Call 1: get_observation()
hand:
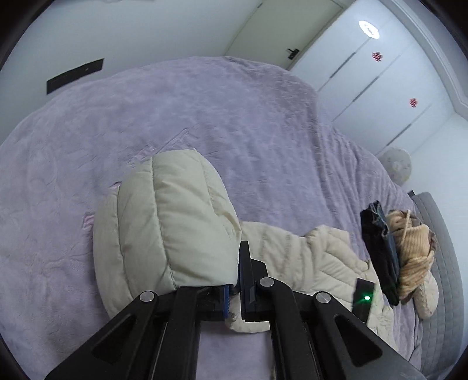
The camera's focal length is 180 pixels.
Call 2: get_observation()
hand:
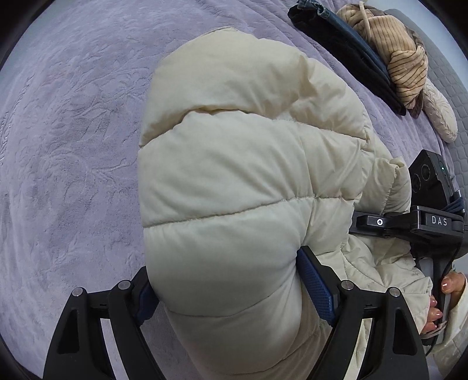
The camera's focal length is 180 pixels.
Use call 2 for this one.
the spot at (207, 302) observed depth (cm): 7
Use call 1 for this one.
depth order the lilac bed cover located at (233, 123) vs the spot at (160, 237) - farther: lilac bed cover located at (233, 123)
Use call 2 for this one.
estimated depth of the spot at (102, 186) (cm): 13
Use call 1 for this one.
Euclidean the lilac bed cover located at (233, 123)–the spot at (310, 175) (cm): 27
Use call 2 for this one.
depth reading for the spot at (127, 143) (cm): 14
